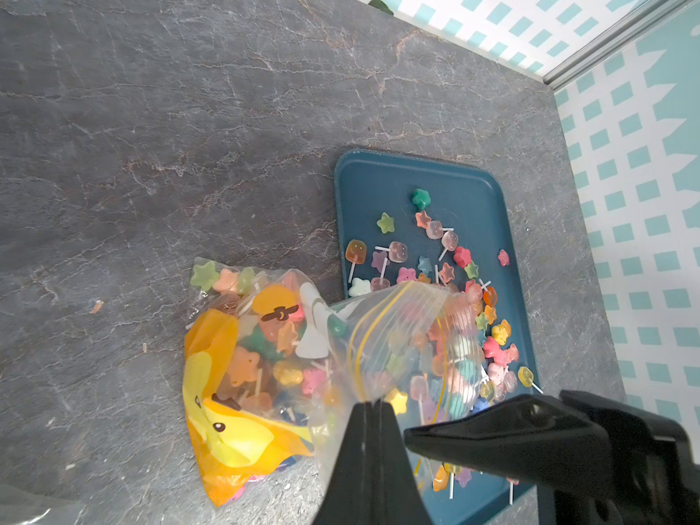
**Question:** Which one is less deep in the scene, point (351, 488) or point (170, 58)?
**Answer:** point (351, 488)

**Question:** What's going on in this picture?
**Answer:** A black gripper is at a clear, cartoon-printed zip bag of colourful candy-like pieces, which lies partly over a blue tray scattered with more of them on a grey stone-look surface.

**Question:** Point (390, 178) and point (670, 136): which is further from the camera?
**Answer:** point (670, 136)

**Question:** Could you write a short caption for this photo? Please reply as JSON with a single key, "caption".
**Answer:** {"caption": "A robot gripper at a clear zip bag of colourful candy-like pieces beside a blue tray"}

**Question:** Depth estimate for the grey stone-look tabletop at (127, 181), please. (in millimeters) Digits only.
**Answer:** 233

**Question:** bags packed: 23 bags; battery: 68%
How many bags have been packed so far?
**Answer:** 23 bags

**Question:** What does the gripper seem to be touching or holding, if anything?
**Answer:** The clear plastic zip bag

